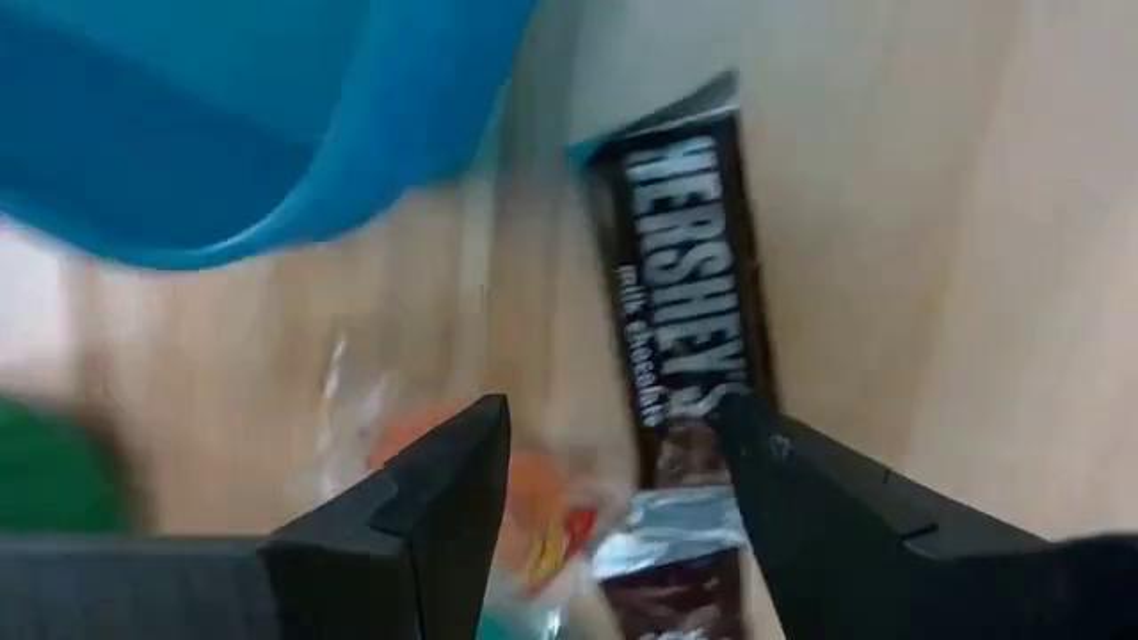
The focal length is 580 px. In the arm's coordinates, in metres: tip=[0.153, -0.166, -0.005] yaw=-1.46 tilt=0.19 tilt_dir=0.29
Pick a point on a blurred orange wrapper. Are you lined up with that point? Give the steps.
Blurred orange wrapper: at (532, 516)
Going straight down, the gripper lands at: (624, 414)
Offset right in the image ~ -0.019 m
Offset up in the image ~ -0.023 m
Image right, in the arm's axes = (cos(yaw), sin(yaw)) = (cos(-1.46), sin(-1.46)) = (0.111, -0.994)
Image up, in the arm's axes = (-sin(yaw), cos(yaw)) = (0.994, 0.111)
Move = offset right * image right + offset up * image up = -0.019 * (0.111, -0.994) + (-0.023) * (0.994, 0.111) = (-0.025, 0.016) m
New position = tip + move = (0.153, -0.166) + (-0.025, 0.016) = (0.128, -0.150) m
Length of the move = sqrt((-0.025)**2 + 0.016**2) = 0.030 m
Lined up (within 0.02 m)? 0.030 >= 0.02, so no
